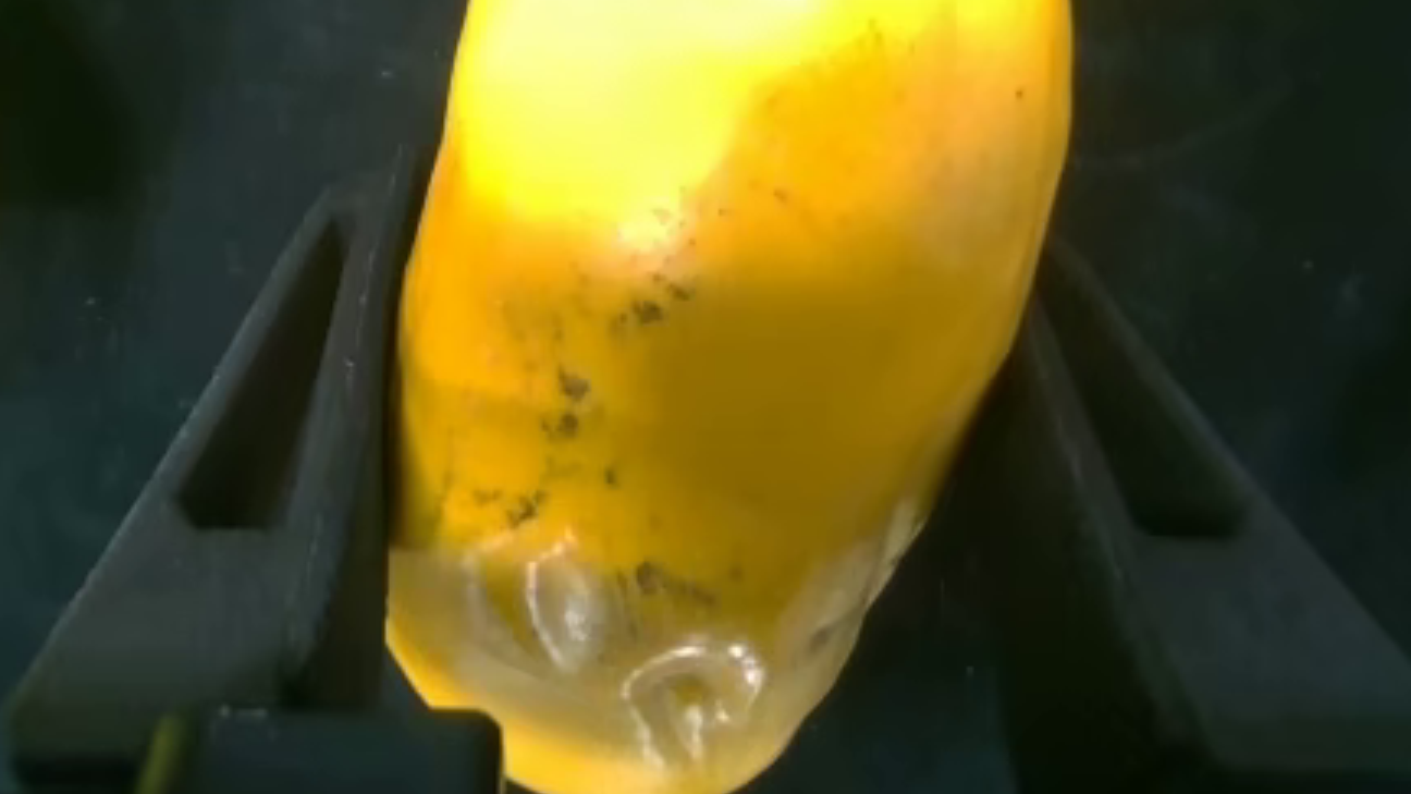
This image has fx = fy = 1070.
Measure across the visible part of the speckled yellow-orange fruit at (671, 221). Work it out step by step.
True span ≈ 5.6 cm
Endpoints: (437, 169), (1026, 300)
Apparent span = √((1026 - 437)² + (300 - 169)²) = 603 px
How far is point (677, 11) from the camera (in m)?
0.084
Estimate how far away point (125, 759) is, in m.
0.069
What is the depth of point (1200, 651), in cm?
7.8
